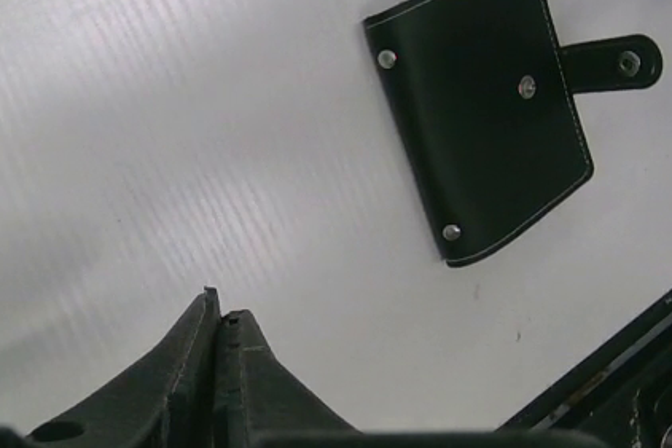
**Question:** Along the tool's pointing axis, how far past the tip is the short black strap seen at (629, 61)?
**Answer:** Something like 0.126 m.

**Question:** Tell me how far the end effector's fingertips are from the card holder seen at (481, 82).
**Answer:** About 0.154 m straight-line.

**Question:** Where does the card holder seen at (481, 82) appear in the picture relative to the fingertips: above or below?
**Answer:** In the picture, the card holder seen at (481, 82) is above the fingertips.

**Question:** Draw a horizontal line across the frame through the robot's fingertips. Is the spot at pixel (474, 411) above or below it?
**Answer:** In the frame, the spot at pixel (474, 411) is below the robot's fingertips.

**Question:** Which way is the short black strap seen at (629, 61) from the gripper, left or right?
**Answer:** Hmm, right.

